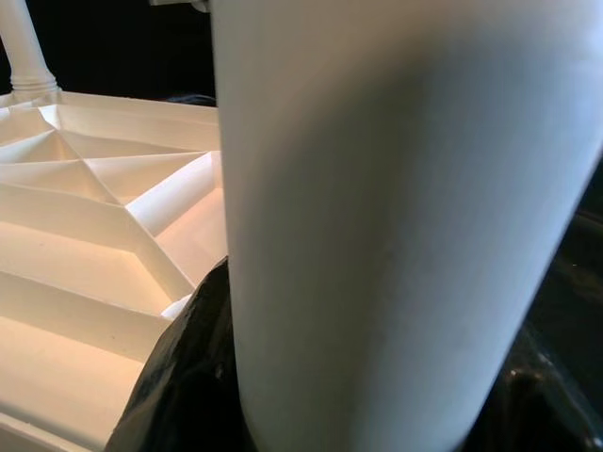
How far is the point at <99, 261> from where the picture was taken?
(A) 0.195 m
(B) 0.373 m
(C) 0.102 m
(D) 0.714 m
A

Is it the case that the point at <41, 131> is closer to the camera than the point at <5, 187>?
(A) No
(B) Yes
A

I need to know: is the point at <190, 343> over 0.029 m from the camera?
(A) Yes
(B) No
A

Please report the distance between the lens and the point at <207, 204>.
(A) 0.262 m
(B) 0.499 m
A

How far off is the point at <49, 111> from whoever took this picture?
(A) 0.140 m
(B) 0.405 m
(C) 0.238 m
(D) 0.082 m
B

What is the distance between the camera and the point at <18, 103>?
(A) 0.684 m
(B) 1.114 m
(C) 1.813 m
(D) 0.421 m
D

